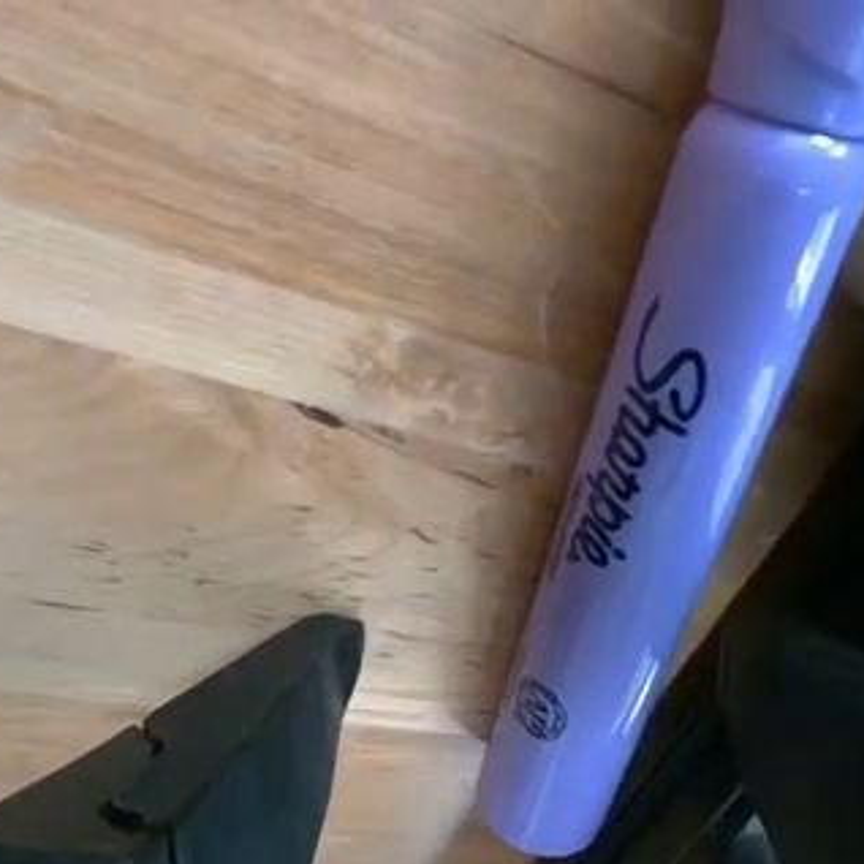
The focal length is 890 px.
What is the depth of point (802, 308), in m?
0.08
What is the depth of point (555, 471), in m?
0.10
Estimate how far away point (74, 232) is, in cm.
7.3
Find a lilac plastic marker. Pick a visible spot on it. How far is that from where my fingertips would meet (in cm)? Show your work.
Where the fingertips would meet: pixel (529, 644), depth ≈ 10.9 cm
Lilac plastic marker: pixel (683, 463), depth ≈ 8.6 cm
Forward = object depth − fingertip depth = 8.6 − 10.9 = -2.3 cm
Right of the fingertips ≈ 1.3 cm
Down from the fingertips ≈ -2.1 cm
Straight-line distance = √(forward² + right² + down²) = √((-2.3)² + 1.3² + (-2.1)²) = 3.4 cm
